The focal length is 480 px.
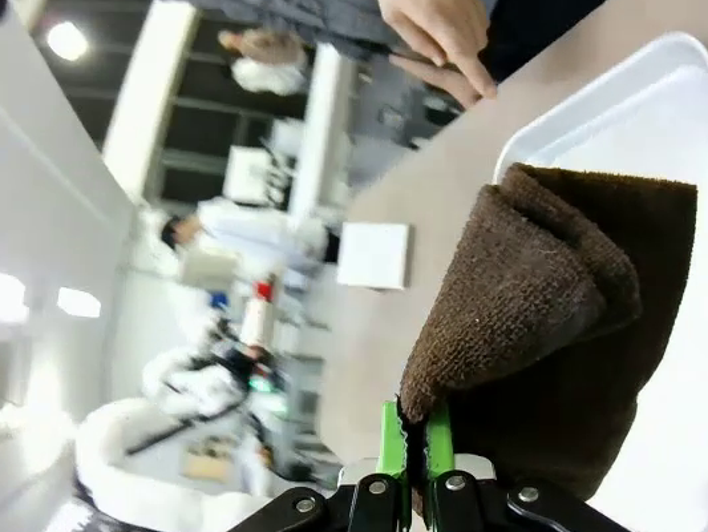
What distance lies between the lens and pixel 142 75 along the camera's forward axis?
572.1 centimetres

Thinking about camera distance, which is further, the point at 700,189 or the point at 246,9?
the point at 246,9

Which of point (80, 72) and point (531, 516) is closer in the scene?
point (531, 516)

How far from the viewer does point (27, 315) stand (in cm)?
295.5

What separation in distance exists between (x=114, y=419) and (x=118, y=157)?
5.40m

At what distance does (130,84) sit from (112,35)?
828 millimetres

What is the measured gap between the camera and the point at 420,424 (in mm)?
124

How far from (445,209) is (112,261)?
17.914ft

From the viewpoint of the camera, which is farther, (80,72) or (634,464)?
(80,72)

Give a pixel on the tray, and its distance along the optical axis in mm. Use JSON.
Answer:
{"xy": [699, 89], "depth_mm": 265}

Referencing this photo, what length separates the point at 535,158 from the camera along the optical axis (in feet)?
1.55

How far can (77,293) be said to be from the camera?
411.1cm

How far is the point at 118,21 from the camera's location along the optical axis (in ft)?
18.25

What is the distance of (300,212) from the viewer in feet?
6.74

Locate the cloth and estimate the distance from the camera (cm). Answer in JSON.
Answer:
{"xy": [554, 314], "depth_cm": 11.0}

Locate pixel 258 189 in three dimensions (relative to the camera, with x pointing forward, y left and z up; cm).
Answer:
(522.2, 104.3, 84.7)

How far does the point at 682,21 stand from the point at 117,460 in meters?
1.12

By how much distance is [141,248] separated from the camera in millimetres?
5700

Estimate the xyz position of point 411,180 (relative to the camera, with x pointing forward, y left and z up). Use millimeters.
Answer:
(836, -101, 150)
